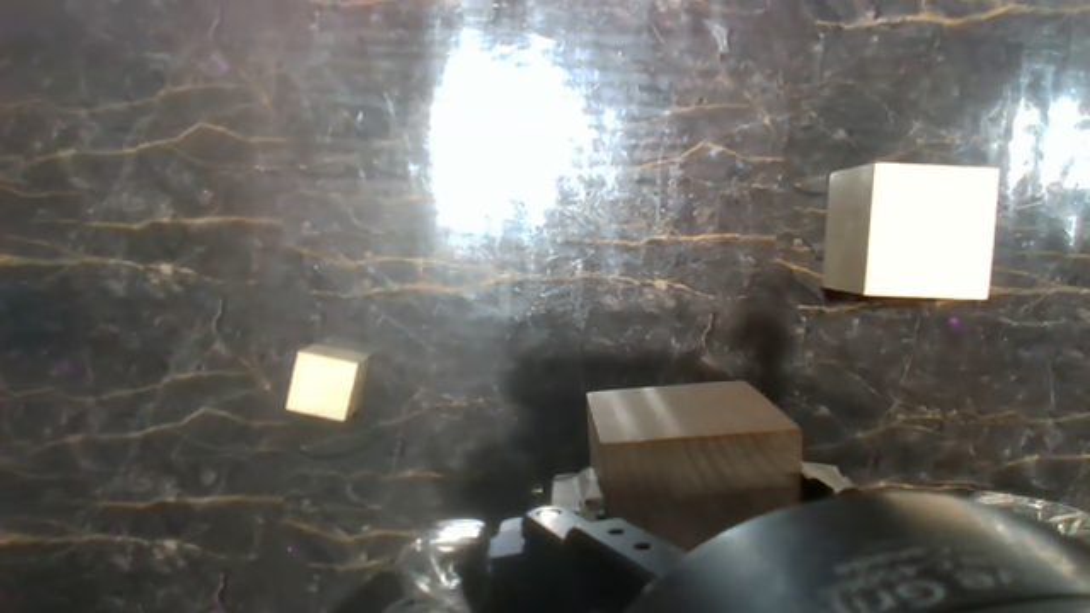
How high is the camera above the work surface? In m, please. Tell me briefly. It's 0.408 meters up.
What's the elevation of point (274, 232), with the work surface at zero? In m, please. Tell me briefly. Its height is 0.000 meters.
